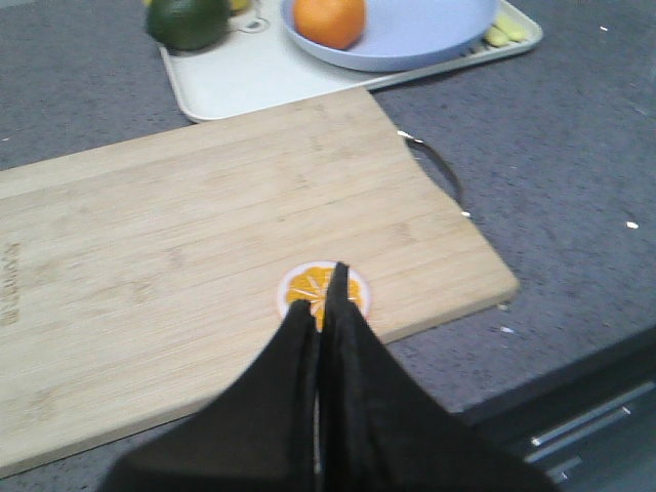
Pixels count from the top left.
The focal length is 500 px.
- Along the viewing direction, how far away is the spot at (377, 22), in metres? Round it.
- 0.57 m
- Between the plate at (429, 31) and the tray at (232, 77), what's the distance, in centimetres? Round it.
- 22 cm
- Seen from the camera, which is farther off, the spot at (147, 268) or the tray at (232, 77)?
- the tray at (232, 77)
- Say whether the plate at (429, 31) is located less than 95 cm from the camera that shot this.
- yes
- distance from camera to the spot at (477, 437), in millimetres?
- 67 mm
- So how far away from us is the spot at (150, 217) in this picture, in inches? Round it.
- 14 in
